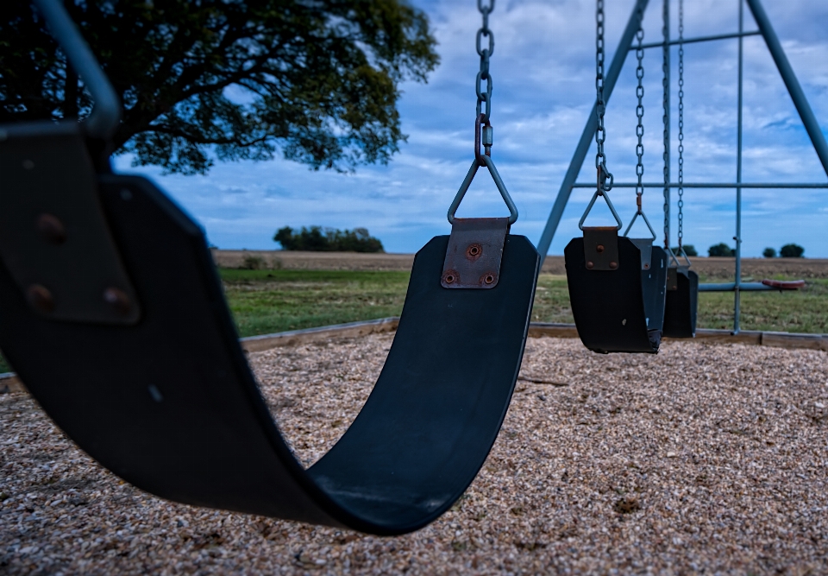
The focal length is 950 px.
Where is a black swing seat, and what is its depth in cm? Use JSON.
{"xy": [617, 299], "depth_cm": 124.2}
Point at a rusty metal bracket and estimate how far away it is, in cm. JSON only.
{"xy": [474, 253], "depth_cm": 108.1}
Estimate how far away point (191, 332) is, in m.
0.778
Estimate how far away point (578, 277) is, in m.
1.247
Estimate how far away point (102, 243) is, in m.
0.770
